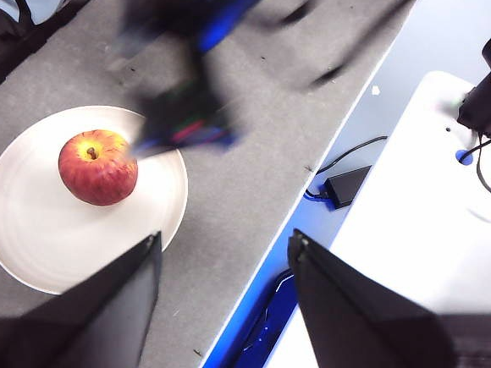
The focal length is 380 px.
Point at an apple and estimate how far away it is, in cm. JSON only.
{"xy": [98, 173], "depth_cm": 33.5}
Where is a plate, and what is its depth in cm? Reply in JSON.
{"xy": [52, 238], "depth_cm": 38.9}
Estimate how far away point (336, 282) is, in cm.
9.3
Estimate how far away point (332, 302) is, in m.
0.094
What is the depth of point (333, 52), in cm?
50.5
